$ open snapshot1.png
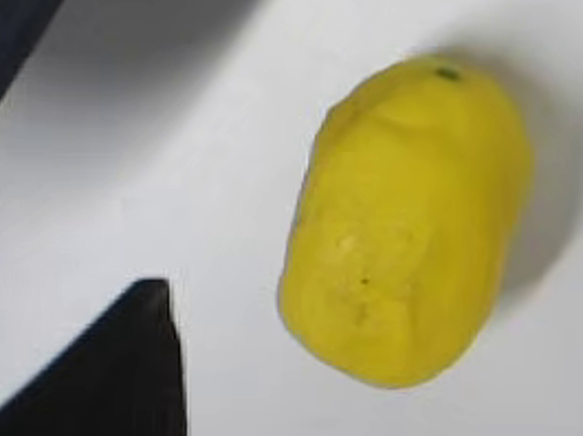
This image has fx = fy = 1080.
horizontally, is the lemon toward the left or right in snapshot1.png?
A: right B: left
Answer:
A: right
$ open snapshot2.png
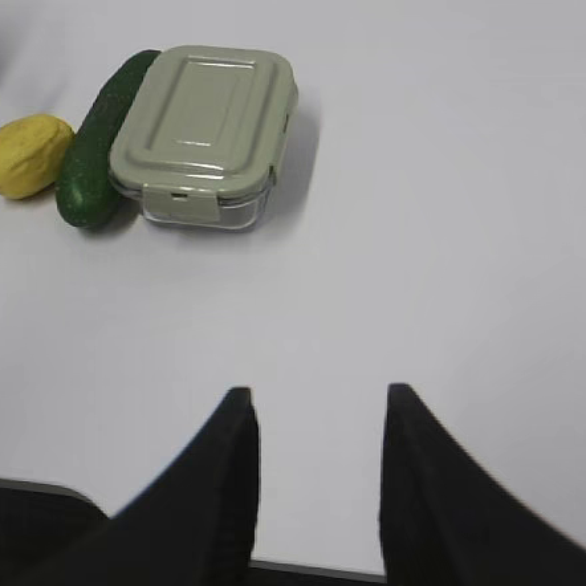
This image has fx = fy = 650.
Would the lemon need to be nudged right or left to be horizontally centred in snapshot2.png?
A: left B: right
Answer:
B: right
